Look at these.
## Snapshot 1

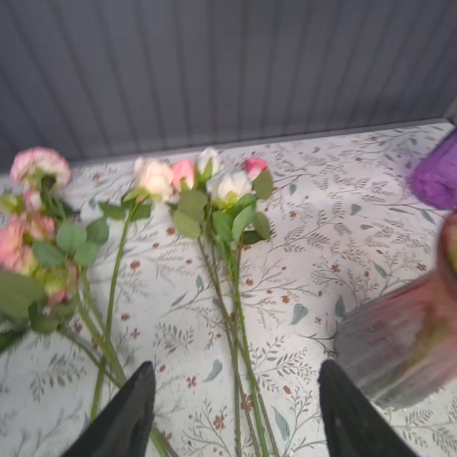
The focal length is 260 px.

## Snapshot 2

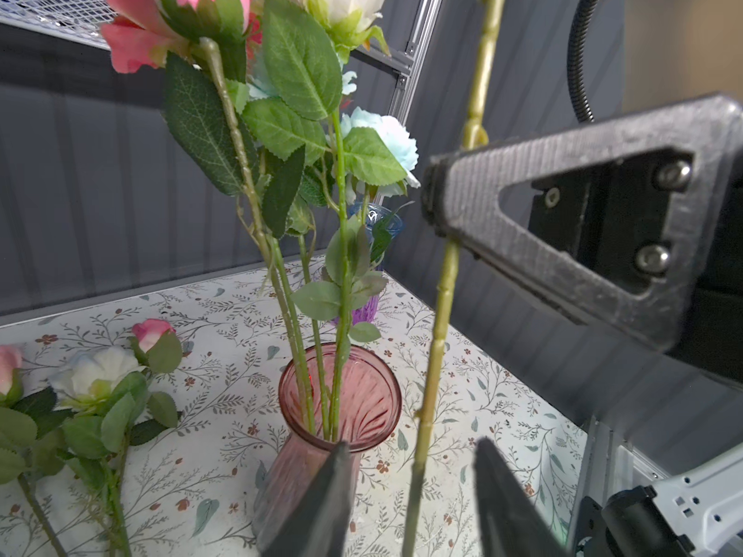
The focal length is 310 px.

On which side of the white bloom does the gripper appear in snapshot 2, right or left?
right
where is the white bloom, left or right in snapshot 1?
left
